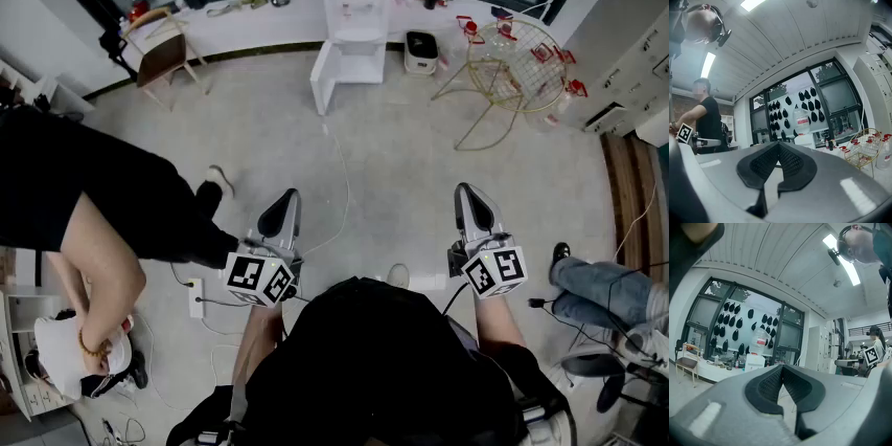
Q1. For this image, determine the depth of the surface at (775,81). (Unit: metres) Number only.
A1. 2.17

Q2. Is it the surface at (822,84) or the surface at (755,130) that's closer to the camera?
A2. surface at (822,84)

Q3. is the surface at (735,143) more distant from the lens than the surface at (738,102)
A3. No.

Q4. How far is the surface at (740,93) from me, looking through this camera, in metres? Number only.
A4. 2.69

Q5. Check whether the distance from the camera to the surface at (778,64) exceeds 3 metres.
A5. No.

